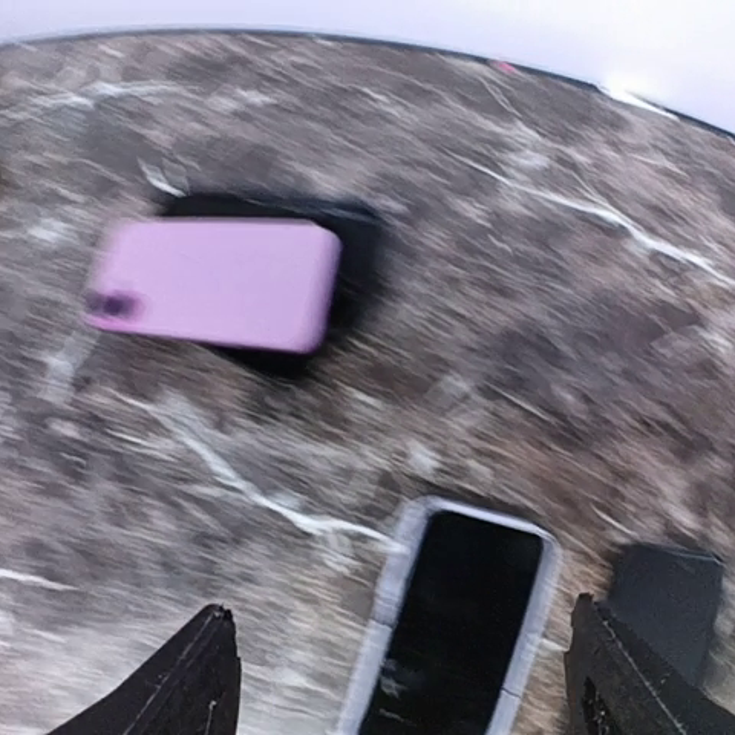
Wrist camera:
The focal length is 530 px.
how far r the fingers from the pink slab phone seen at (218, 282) Around 223 mm
